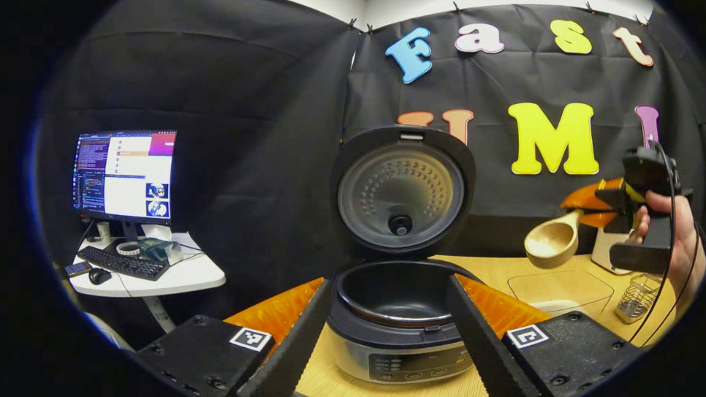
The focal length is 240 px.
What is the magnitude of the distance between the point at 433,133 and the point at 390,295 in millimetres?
282

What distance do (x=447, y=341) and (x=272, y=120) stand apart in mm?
934

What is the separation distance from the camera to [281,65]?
0.786 m

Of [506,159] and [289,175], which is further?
[289,175]

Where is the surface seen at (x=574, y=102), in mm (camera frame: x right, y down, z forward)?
(702, -347, 425)

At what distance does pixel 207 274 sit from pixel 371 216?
437 mm

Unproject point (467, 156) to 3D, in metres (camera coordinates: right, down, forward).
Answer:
(0.150, -0.062, 0.275)

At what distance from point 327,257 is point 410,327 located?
0.866 metres

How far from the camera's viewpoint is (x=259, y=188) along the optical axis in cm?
86.0

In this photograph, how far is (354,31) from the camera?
3.175 ft

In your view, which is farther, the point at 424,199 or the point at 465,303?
the point at 424,199

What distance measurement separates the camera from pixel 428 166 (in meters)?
0.297

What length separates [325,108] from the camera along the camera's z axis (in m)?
0.969

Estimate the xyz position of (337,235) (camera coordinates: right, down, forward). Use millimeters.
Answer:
(-25, 64, 356)

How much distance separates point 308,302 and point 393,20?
1.478 m

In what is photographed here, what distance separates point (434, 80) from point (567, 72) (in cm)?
54.5

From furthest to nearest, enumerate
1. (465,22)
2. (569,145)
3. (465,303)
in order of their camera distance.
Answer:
(465,22), (569,145), (465,303)

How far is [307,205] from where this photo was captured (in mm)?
953

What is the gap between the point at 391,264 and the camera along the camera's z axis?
33.8 centimetres

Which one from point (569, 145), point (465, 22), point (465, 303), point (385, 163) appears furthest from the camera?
point (465, 22)

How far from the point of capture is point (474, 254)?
0.724 meters

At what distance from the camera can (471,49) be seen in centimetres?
65.4
